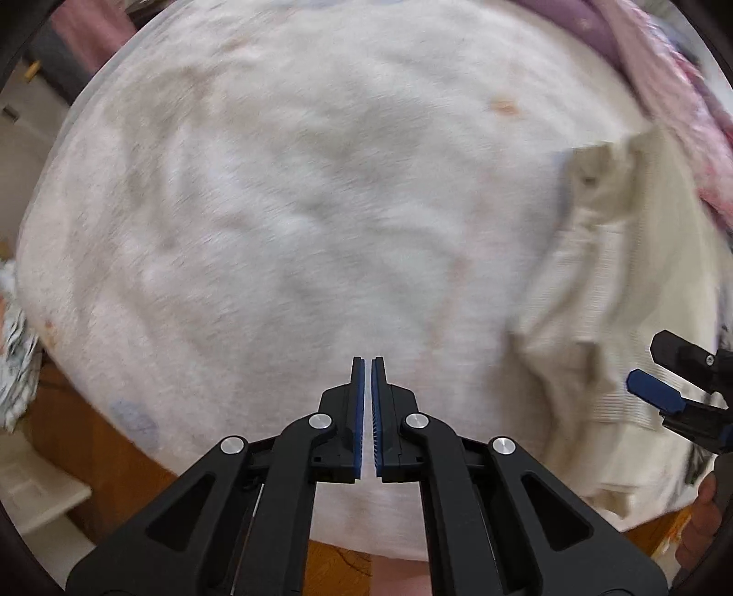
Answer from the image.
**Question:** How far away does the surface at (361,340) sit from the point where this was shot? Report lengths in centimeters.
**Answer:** 19.9 cm

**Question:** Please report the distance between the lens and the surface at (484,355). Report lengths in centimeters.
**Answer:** 20.1 cm

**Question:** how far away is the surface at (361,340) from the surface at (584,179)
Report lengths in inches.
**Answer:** 11.3 in

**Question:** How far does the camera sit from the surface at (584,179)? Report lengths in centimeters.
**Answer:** 21.8 cm

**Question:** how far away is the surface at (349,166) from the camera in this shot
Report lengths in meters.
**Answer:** 0.211 m

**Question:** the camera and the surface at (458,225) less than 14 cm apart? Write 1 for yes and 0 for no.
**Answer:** 0

